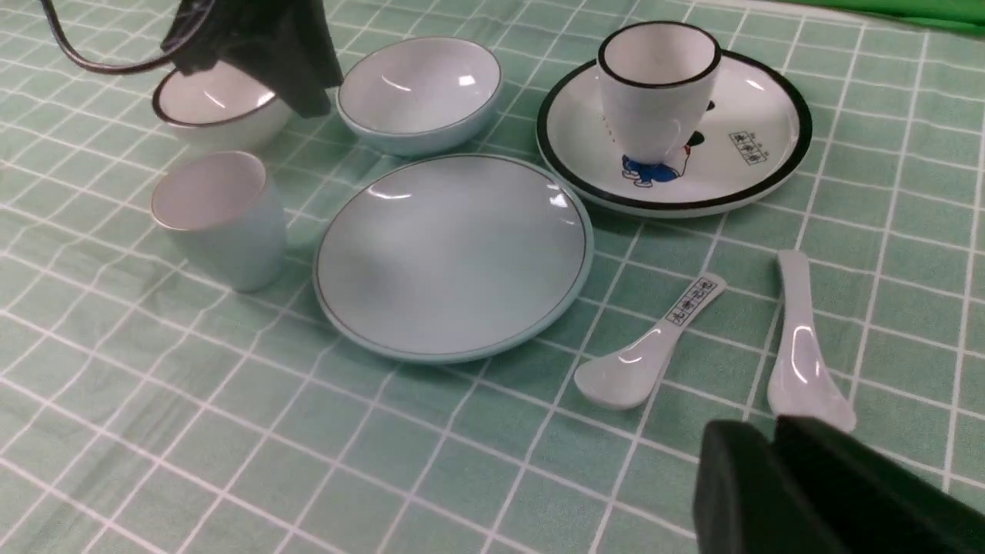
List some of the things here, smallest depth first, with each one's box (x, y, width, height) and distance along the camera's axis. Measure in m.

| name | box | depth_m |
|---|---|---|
| white spoon | [767, 250, 89, 182] | 0.370 |
| white spoon | [574, 273, 152, 137] | 0.381 |
| white cup | [151, 152, 135, 140] | 0.458 |
| white cup | [596, 22, 126, 142] | 0.472 |
| white bowl | [336, 37, 167, 119] | 0.580 |

